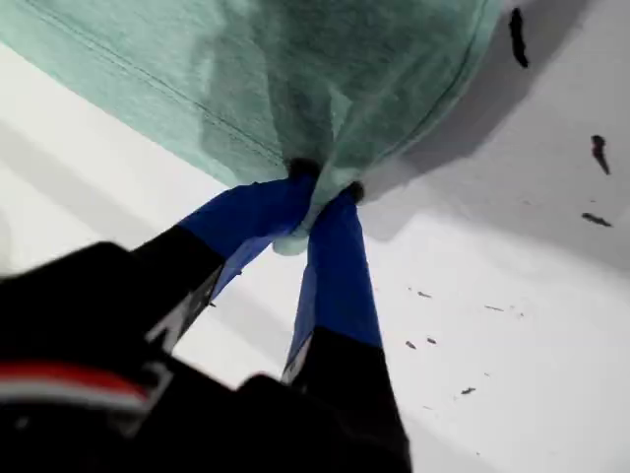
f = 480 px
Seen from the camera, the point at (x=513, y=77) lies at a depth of 11.5 cm.
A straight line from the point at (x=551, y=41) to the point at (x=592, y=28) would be 0.8 cm long.
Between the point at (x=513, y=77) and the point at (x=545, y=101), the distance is 0.9 cm.
